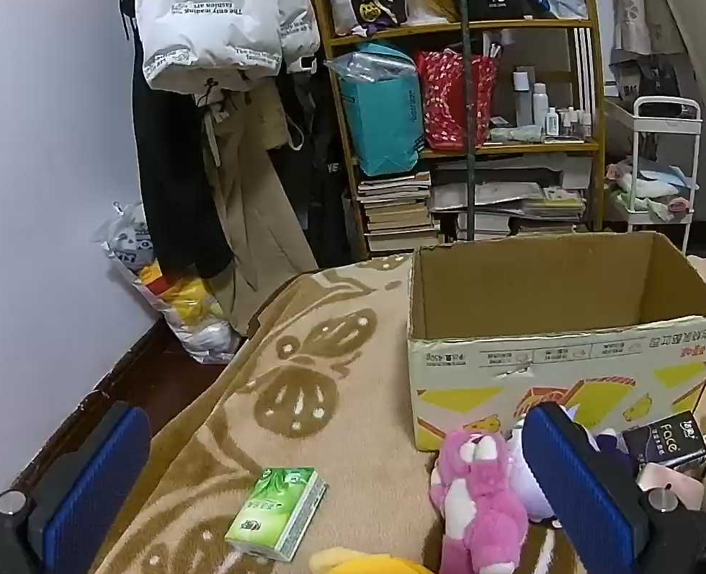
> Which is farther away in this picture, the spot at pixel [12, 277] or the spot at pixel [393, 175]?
the spot at pixel [393, 175]
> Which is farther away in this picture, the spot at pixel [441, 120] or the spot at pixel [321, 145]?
the spot at pixel [321, 145]
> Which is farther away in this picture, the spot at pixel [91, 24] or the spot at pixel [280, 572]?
the spot at pixel [91, 24]
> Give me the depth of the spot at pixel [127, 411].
9.3 cm
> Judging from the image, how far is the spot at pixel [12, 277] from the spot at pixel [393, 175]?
97.2 cm
